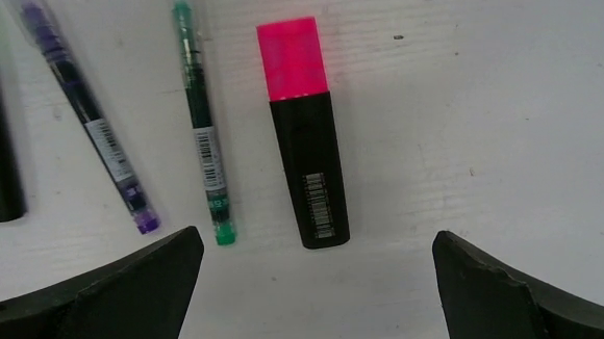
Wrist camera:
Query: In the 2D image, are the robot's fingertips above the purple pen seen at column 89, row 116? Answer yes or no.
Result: no
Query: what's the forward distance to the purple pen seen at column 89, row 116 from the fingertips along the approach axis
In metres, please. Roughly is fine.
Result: 0.06 m
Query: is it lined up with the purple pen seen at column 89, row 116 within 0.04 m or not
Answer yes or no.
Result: no
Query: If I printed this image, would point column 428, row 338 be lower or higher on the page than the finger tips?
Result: lower
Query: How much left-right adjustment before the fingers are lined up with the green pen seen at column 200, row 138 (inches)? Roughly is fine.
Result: left by 2 in
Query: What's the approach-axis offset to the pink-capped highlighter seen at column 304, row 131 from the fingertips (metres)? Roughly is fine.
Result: 0.06 m
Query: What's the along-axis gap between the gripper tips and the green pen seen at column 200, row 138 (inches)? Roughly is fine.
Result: 2 in
